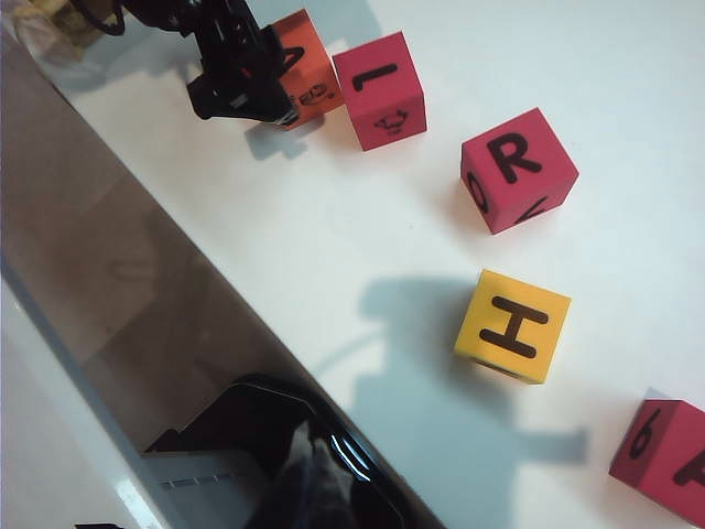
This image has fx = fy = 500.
Checking: how far is the surface at x=111, y=371 from my camera right now in mm?
Answer: 1216 millimetres.
From where the camera is, is the surface at x=270, y=385 the more distant one compared to the surface at x=561, y=250? (Y/N)
Answer: Y.
Which is further off, the surface at x=20, y=357 or the surface at x=546, y=249?
Answer: The surface at x=20, y=357.
Checking: how far is the surface at x=615, y=447 from my camera right now in mm?
Answer: 301 millimetres.
How distant is the surface at x=20, y=357 from the surface at x=561, y=250 in mm?
Answer: 411 millimetres.
How far back from the lens is the surface at x=607, y=403 in mm?
Answer: 307 millimetres.
